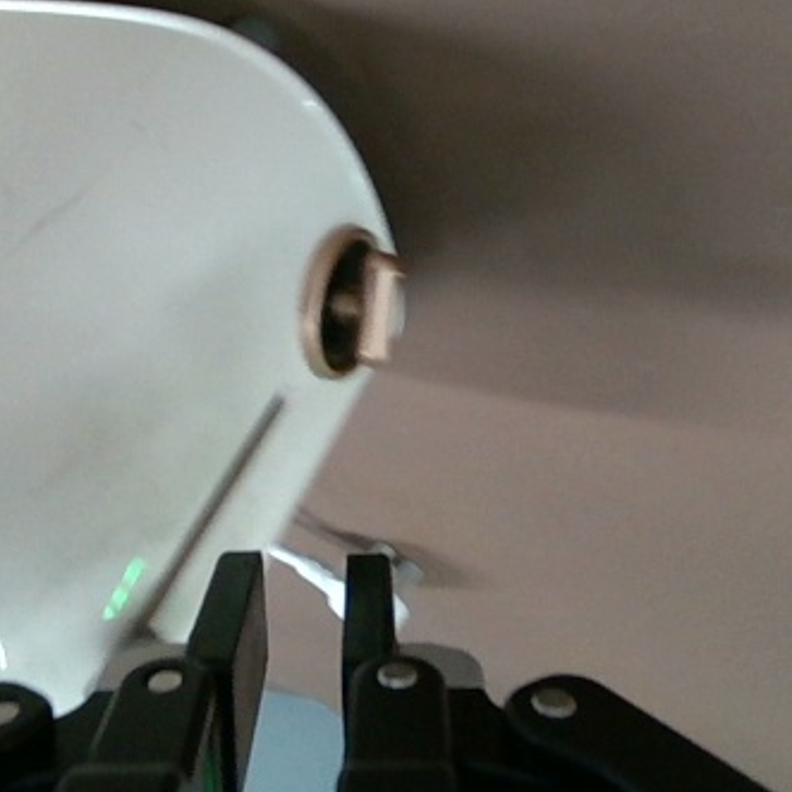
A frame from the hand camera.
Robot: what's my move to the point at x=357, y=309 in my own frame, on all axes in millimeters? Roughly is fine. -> right: 7 millimetres, then up: 32 millimetres, then forward: 83 millimetres
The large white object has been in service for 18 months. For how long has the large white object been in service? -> The large white object has been in service for 18 months.
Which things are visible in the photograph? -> The photograph shows a large white object with a copper-coloured round fitting and a green light, a black gripper, a white item near a plain wall or surface, and part of a light-blue object.
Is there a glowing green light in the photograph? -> Yes, a glowing green light is visible.
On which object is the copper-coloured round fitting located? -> The copper-coloured round fitting is on the large white object, near its edge.
